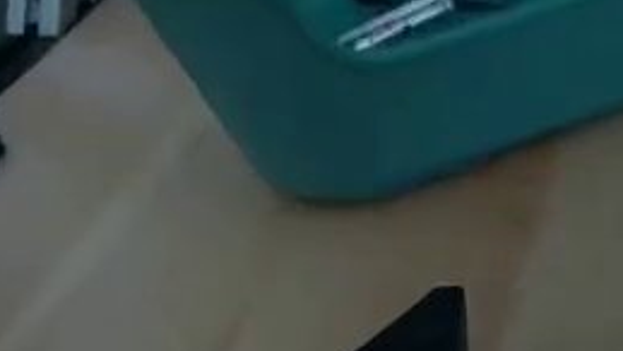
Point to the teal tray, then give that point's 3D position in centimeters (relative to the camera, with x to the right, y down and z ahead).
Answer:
[513, 15], at (3.5, -2.8, 13.4)

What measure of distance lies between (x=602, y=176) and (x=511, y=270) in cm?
2.8

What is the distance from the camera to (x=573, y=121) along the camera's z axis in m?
0.152

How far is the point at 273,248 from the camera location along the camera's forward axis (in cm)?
15.4

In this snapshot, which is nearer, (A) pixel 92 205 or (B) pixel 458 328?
(B) pixel 458 328

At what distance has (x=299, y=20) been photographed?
0.417ft

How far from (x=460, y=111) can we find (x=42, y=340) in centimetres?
8.6

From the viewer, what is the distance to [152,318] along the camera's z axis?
15.0cm

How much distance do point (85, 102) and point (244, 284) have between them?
0.083 metres

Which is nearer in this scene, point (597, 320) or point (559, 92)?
point (597, 320)

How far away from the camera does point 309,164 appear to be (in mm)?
150

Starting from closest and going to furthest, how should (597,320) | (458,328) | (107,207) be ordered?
(458,328) → (597,320) → (107,207)

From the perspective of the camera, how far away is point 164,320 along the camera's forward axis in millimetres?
149

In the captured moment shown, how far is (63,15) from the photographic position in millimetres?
241

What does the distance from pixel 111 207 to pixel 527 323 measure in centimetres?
9.4

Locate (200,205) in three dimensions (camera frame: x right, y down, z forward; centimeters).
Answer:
(-2.1, 0.6, 16.9)

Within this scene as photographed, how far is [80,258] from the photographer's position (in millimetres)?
168

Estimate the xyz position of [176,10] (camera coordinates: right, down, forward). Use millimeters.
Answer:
(-20, -26, 132)
